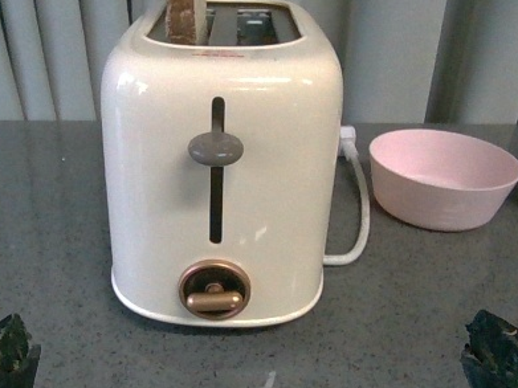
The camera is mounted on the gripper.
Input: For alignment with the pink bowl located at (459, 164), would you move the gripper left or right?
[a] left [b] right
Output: b
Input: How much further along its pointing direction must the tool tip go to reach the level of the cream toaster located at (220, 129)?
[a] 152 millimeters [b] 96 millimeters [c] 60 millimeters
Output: a
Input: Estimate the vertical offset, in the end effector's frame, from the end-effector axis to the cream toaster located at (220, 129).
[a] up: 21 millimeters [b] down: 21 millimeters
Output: b
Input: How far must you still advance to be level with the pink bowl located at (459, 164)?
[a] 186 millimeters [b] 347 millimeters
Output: b
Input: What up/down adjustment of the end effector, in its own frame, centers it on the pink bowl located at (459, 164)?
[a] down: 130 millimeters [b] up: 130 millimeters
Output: a
